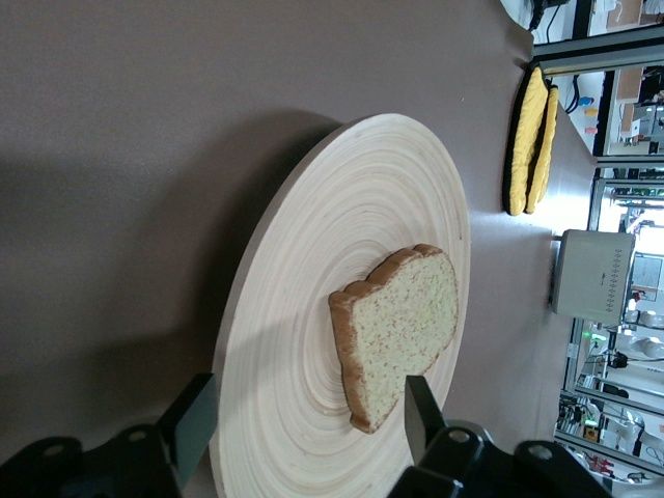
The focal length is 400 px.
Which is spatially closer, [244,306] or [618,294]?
[244,306]

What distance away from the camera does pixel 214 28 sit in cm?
19.4

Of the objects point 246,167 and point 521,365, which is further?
point 521,365

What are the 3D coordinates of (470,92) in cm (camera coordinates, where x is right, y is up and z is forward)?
(15.8, 18.8, 46.8)

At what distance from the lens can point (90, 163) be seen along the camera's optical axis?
159mm

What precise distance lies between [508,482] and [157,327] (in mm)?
159

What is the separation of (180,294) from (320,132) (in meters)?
0.14

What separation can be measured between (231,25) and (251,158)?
2.62 inches

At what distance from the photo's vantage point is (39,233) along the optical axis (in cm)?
14.8

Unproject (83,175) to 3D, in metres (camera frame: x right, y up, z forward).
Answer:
(-0.099, 0.031, 0.157)

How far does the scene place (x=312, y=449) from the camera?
0.27 metres

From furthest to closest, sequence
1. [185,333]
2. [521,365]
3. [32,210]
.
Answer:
[521,365] → [185,333] → [32,210]

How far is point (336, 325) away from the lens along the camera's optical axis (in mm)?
280

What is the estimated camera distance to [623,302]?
104.5 cm

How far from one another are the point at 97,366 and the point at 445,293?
0.28 meters

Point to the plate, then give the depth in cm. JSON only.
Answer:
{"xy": [311, 259], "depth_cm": 24.7}

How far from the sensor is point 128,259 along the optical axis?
176 mm

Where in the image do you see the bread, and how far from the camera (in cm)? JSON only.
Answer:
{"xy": [399, 327], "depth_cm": 32.1}

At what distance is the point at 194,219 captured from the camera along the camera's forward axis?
0.657 ft
